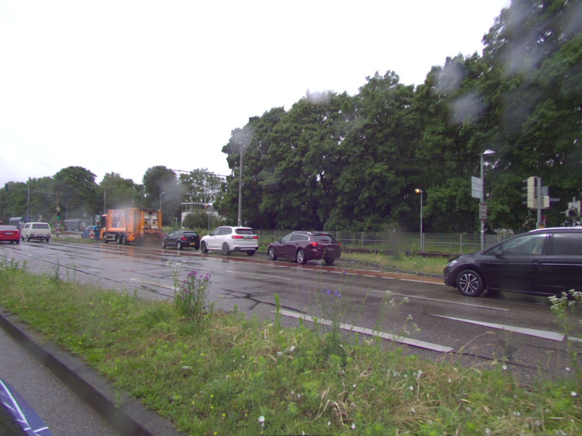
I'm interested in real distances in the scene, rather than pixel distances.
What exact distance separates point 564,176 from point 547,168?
2393mm

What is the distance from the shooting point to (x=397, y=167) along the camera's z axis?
31.3 meters

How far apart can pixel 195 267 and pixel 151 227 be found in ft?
70.4

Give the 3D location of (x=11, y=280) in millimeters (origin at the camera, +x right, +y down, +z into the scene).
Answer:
(-5815, 1266, 7701)

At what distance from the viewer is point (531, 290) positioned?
7566mm

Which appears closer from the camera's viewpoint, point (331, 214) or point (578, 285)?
point (578, 285)

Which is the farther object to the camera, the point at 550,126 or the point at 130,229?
the point at 130,229

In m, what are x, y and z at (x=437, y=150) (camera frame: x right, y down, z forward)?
(11.37, -5.09, 27.97)

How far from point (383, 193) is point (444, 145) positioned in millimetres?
6313

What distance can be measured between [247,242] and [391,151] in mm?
15899

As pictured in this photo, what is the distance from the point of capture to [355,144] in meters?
32.4

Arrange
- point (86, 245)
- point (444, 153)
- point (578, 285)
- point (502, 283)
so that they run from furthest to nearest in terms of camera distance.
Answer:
point (86, 245)
point (444, 153)
point (502, 283)
point (578, 285)

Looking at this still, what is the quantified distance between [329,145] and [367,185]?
16.4ft

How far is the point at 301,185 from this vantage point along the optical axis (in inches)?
1699

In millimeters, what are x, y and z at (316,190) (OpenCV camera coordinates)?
(2529, -2652, 36293)

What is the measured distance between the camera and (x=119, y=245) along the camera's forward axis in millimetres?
32397

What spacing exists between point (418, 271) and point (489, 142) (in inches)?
591

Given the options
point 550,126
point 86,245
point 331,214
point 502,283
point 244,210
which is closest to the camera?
point 502,283

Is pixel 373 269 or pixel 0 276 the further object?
pixel 373 269

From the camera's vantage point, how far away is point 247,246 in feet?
71.4

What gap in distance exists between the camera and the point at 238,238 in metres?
21.5

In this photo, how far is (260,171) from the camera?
156 ft

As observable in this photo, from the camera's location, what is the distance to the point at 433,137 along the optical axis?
28233 mm
